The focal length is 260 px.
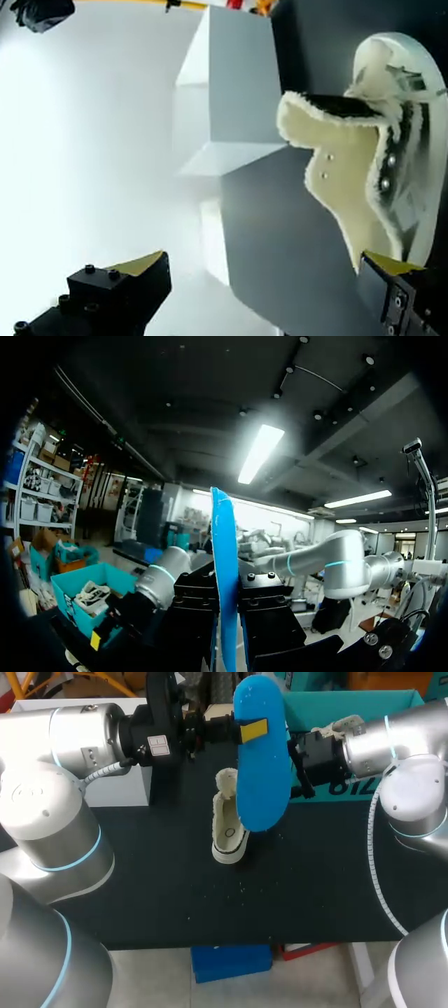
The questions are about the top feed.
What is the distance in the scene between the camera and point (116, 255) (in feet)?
4.661

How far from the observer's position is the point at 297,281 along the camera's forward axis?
41.8 cm

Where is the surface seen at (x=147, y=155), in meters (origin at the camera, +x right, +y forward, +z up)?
(-0.486, 1.576, 0.075)

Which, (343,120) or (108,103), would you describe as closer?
(343,120)

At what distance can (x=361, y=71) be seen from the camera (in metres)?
0.204

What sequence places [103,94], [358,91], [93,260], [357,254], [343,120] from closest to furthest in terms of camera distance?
[343,120] < [358,91] < [357,254] < [93,260] < [103,94]

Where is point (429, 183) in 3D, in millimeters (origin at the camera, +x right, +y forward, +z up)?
(171, 167, -14)

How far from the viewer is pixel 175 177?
1.609m

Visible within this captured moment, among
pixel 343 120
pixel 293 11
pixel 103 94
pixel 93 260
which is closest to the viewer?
pixel 343 120

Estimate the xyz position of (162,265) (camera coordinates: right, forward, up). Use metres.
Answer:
(-0.029, 0.110, -0.044)

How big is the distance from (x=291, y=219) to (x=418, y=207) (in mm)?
277

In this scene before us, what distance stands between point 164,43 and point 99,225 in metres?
1.314

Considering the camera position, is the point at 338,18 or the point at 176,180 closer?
the point at 338,18

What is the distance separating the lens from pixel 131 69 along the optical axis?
1.616 metres

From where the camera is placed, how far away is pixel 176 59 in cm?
172.4

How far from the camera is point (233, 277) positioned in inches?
29.07

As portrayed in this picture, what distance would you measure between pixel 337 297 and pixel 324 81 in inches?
12.73

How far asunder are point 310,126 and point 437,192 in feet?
0.441

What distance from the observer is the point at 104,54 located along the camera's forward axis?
1565 mm

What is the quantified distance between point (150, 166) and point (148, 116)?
12.81 inches

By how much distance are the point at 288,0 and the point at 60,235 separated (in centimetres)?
163.7

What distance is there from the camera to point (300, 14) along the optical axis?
387 millimetres

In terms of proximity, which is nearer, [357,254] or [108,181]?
[357,254]
